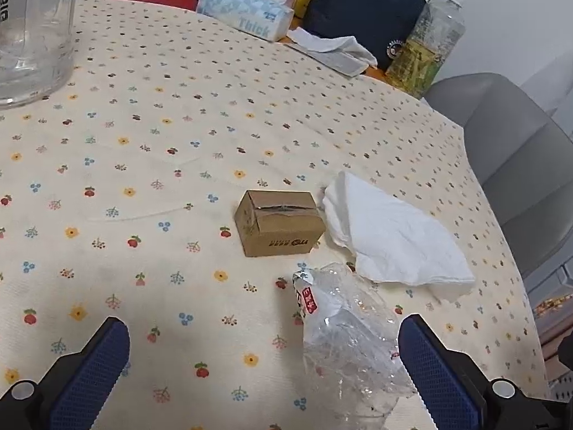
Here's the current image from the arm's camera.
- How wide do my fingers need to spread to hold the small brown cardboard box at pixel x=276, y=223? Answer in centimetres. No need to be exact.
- Close to 5 centimetres.
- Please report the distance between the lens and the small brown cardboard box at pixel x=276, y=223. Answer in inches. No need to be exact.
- Somewhere near 8 inches.
